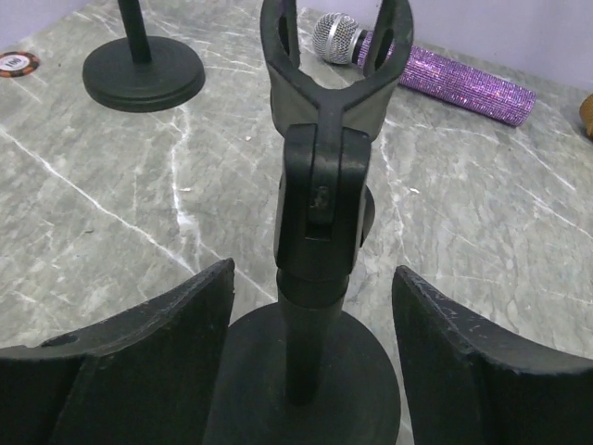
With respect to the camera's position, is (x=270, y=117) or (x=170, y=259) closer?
(x=170, y=259)

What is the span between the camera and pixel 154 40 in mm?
420

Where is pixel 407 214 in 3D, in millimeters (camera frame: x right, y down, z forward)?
(90, -6, 319)

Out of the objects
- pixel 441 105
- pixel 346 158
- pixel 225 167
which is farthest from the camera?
pixel 441 105

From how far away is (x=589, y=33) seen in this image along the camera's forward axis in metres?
0.446

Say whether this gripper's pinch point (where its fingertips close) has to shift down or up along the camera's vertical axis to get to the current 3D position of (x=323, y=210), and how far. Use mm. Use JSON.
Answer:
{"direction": "up", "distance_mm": 21}

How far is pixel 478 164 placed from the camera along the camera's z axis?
0.360 meters

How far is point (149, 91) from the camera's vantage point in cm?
37.1

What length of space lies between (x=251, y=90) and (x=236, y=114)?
4.1 cm

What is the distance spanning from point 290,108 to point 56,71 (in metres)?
0.397

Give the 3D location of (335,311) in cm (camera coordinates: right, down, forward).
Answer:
(1.3, 2.9, 12.9)

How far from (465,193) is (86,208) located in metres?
0.302

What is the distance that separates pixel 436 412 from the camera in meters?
0.084

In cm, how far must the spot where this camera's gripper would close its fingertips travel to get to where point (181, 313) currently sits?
6.2

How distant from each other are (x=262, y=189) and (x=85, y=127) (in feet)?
0.548

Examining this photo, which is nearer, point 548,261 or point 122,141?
point 548,261

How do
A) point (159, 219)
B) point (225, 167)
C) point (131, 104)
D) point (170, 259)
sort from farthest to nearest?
point (131, 104) > point (225, 167) > point (159, 219) > point (170, 259)

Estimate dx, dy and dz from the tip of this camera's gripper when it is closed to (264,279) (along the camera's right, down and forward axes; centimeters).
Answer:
(-2.7, 2.1, 12.7)

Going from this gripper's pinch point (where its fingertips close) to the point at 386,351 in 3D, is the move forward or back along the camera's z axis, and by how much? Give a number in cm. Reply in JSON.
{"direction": "forward", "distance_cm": 9.9}

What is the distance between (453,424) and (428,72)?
393 millimetres

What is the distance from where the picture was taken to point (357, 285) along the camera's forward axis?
0.276 meters

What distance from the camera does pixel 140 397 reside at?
0.078m

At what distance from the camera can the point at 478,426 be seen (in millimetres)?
61

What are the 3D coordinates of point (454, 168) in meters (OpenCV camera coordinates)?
(0.145, -0.049, 0.355)

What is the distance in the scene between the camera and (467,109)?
0.412 metres

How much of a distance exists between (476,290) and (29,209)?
1.076ft

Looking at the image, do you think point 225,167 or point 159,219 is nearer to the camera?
point 159,219
